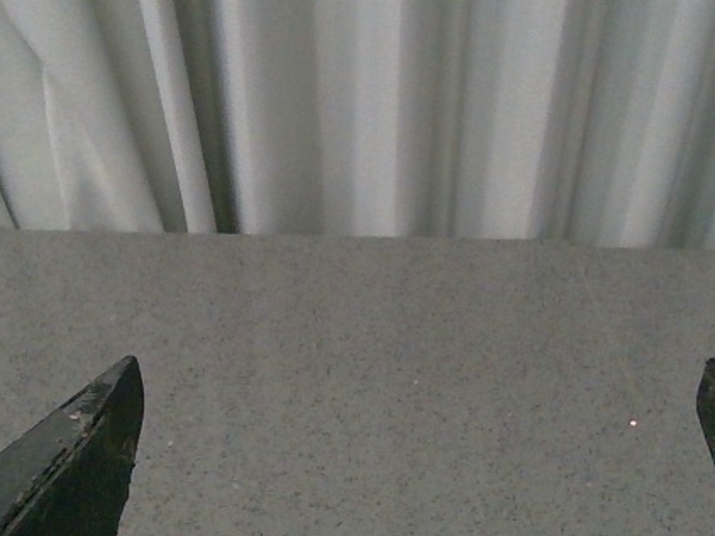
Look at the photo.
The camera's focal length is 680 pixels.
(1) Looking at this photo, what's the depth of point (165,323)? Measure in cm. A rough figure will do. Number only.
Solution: 57
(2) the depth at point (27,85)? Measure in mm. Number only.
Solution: 622
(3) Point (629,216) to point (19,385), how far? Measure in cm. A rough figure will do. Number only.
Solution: 57
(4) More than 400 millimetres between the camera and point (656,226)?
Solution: yes
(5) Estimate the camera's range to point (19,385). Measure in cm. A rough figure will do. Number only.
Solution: 51
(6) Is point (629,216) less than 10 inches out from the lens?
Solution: no
